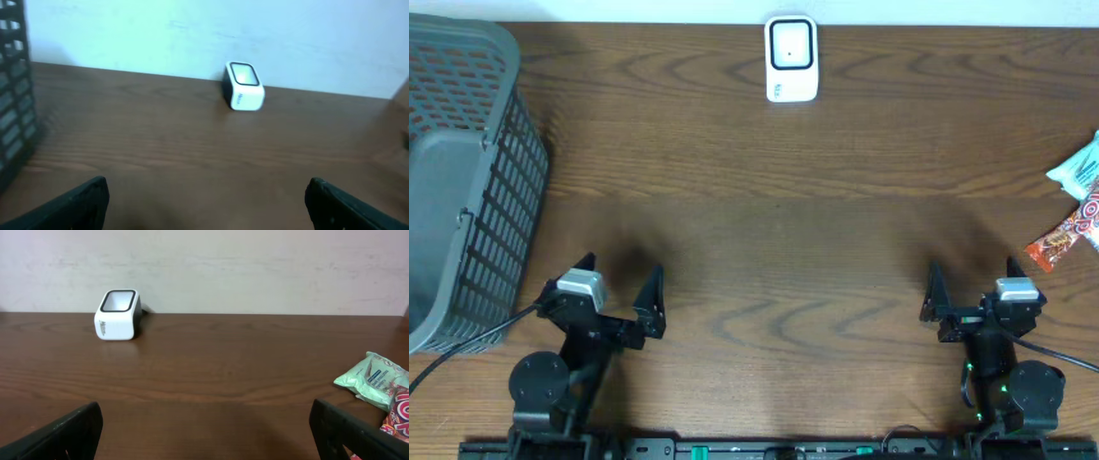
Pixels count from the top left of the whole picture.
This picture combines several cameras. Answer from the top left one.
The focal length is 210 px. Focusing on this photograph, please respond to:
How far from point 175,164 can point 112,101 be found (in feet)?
0.739

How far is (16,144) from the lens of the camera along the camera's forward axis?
25.6 cm

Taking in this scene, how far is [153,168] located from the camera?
336 mm

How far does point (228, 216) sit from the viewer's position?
295 millimetres

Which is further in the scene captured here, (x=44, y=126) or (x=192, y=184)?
(x=44, y=126)

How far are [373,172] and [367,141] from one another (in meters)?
0.135

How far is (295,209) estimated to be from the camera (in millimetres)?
327

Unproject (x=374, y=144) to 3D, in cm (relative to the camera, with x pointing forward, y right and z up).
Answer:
(54.2, 44.5, -7.7)

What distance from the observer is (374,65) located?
2.467 feet

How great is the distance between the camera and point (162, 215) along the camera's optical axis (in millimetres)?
277

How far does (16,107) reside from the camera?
23.9cm

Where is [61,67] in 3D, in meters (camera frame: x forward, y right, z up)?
(0.539, -0.381, 0.126)

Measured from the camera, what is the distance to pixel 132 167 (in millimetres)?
331

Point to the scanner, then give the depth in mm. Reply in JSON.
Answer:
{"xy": [243, 86], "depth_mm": 515}

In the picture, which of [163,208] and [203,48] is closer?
[163,208]

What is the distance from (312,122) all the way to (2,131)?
2.043 feet

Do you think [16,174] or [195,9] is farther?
[195,9]

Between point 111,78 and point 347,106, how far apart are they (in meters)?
0.769
